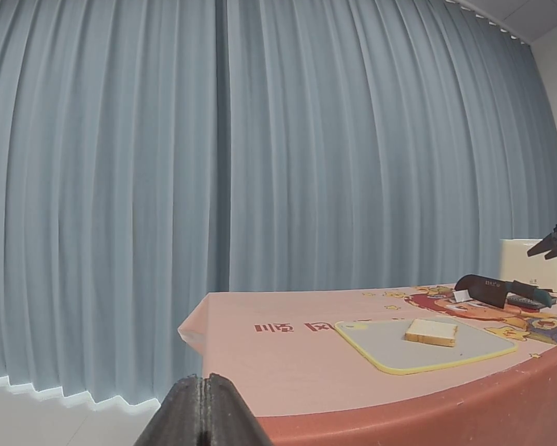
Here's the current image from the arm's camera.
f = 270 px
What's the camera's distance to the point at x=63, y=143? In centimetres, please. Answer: The camera is 105.1 centimetres from the point at x=63, y=143.
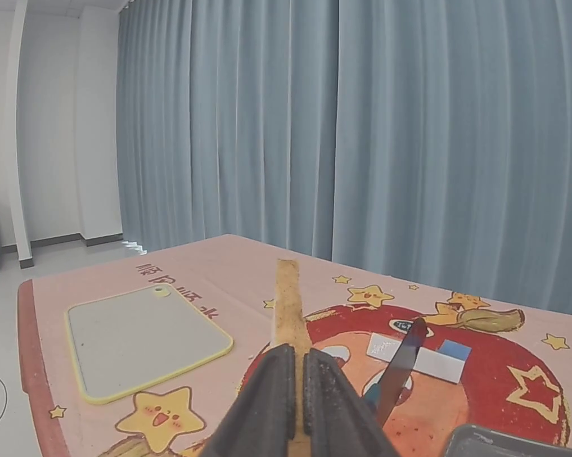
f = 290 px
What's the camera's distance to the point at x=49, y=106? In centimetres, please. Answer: The camera is 273.3 centimetres from the point at x=49, y=106.
